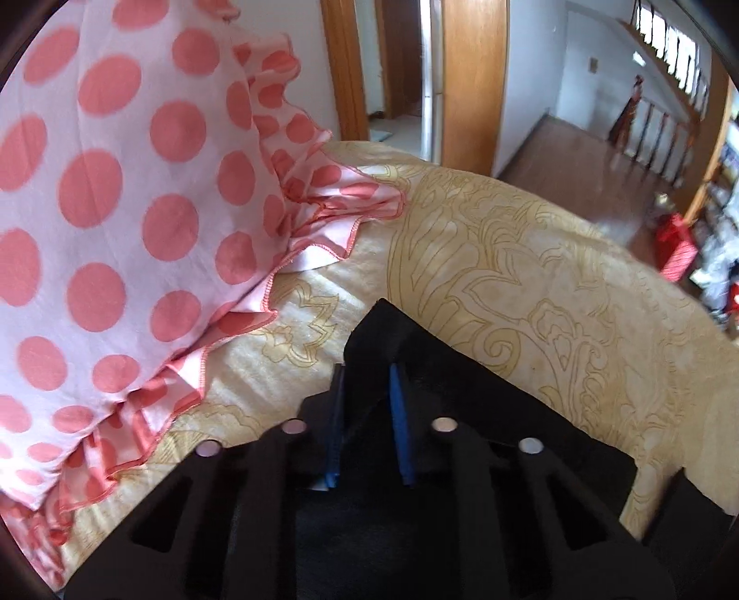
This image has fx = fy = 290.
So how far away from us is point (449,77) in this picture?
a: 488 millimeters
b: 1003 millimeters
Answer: b: 1003 millimeters
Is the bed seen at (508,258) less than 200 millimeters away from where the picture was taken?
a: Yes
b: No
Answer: a: Yes
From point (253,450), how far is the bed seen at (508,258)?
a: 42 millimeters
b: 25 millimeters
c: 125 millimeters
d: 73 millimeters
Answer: c: 125 millimeters
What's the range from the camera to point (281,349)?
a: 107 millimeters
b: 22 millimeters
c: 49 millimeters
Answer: a: 107 millimeters
